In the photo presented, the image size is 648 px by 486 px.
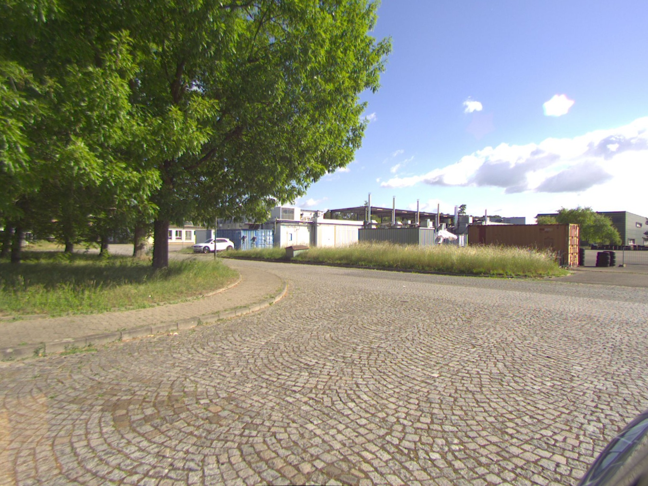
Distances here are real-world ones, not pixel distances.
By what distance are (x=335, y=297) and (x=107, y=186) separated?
20.7ft

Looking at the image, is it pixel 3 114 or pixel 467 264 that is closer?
pixel 3 114

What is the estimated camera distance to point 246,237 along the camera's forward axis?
47.1 m

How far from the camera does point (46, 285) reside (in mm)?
8296

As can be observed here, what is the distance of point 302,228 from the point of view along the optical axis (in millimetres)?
53513

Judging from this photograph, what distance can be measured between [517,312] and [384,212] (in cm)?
6740

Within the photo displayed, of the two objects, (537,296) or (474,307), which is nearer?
(474,307)

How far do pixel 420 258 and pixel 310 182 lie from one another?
10.8m

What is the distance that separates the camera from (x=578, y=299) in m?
10.9

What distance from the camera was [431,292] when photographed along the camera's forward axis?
11.9 meters

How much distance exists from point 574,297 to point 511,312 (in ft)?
13.3

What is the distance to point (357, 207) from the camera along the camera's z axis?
70377mm

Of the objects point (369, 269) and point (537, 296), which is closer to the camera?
point (537, 296)

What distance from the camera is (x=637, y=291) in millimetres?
12902

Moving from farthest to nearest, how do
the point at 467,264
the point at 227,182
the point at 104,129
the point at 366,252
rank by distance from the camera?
the point at 366,252 → the point at 467,264 → the point at 227,182 → the point at 104,129

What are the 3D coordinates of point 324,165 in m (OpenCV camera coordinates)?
(0.01, -2.21, 11.91)

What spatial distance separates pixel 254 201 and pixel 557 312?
8.66 m

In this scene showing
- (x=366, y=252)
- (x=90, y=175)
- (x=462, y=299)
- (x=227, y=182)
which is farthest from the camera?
(x=366, y=252)

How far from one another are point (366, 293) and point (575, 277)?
1192 centimetres

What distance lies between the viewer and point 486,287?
14203 millimetres

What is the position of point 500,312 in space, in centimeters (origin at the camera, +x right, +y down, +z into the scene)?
(370, 141, 867)

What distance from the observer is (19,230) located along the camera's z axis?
14.3 m

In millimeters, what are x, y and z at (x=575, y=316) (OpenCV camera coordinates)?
(5021, 1423, 8335)
